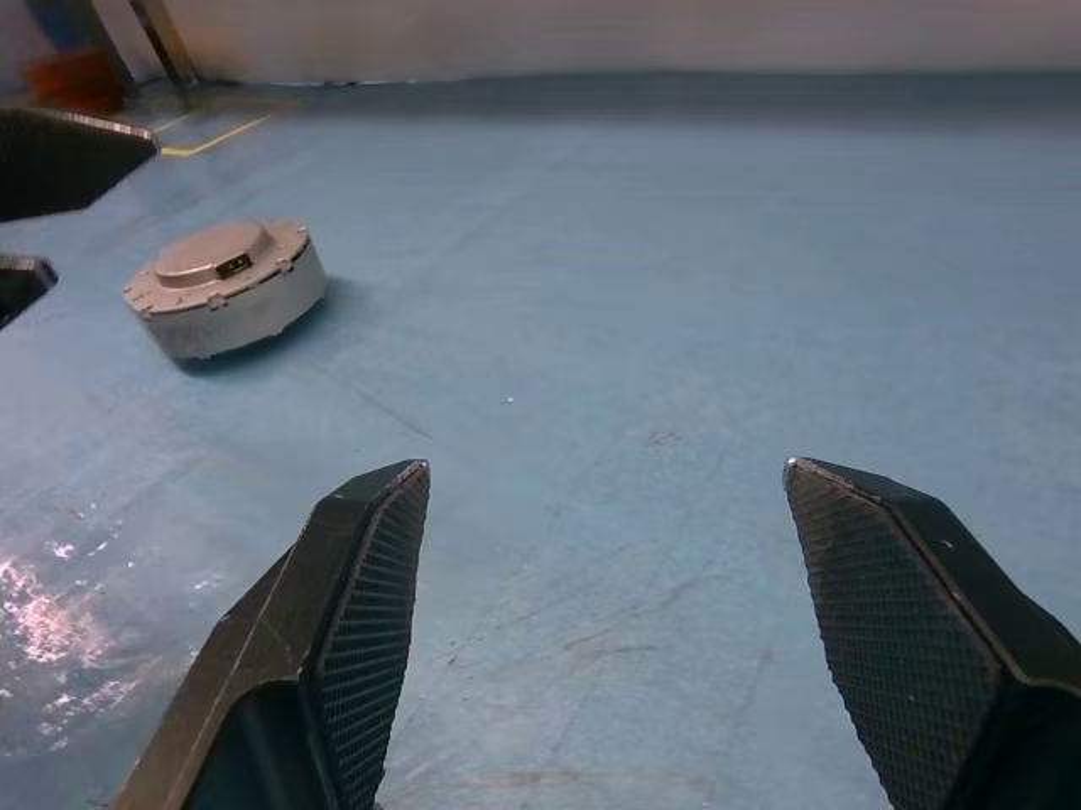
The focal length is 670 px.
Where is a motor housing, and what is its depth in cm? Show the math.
Pixel: (225, 292)
Endpoints: (140, 321), (316, 253)
Size in pixels = √((316 - 140)² + (321 - 253)²) = 189 px
Real size ≈ 9.2 cm
Depth = focal length × real size / size in pixels = 670 × 9.2 / 189 = 32.6 cm
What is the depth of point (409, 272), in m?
0.394
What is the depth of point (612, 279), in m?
0.345
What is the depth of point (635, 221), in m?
0.389
